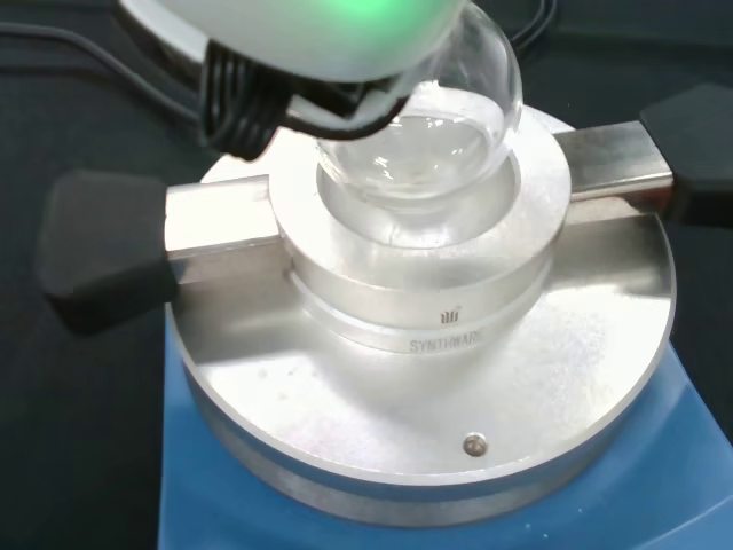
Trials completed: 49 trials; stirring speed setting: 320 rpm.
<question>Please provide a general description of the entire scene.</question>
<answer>A round-bottomed glass vessel rests in the central opening of a circular silver metal fixture, which has a handle with a black grip on either side. The fixture sits on a blue base against a dark background. A white device with a green glow and black cables extends into the upper part of the view.</answer>
<question>Say whether pixel (331, 484) sits closer to the lens than pixel (131, 461) does. (yes/no)</question>
<answer>Yes</answer>
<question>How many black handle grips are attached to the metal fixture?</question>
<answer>There are two black handle grips.</answer>
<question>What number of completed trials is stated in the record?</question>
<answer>49 trials.</answer>
<question>Estimate the real-world distance between the silver block at (458, 378) and pixel (188, 479). Answer in a sentence.</question>
<answer>The distance separating the silver block at (458, 378) and pixel (188, 479) is roughly 3.2 inches.</answer>
<question>If you stretched a string from pixel (110, 362) straight to pixel (369, 521), how long would it be? Tell me briefly.</question>
<answer>distance from pixel (110, 362) to pixel (369, 521) is roughly 4.5 inches</answer>
<question>What's the depth to the silver block at (458, 378)? Answer in a sentence.</question>
<answer>From the viewpoint of this photo, the silver block at (458, 378) is 6.9 inches away.</answer>
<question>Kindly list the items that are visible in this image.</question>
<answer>The visible items are a clear glass vessel, a round silver metal fixture with black-gripped handles, a blue base, black cables and a white device with a green glow.</answer>
